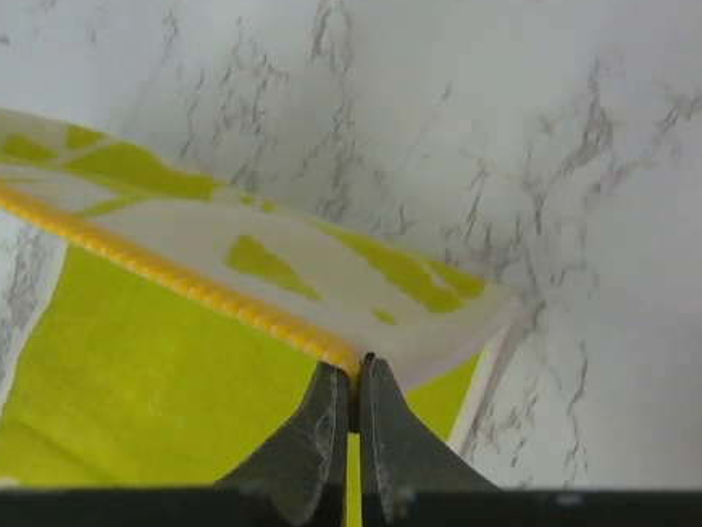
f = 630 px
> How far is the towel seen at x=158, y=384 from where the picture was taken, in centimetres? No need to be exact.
32 centimetres
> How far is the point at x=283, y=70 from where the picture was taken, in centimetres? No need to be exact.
33 centimetres
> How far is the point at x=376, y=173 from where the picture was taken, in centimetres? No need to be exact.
30 centimetres
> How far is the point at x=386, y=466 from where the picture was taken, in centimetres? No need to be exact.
8 centimetres
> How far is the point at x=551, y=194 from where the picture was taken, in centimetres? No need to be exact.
27 centimetres
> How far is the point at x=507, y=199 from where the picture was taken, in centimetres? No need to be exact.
28 centimetres
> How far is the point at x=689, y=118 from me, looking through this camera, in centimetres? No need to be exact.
26 centimetres
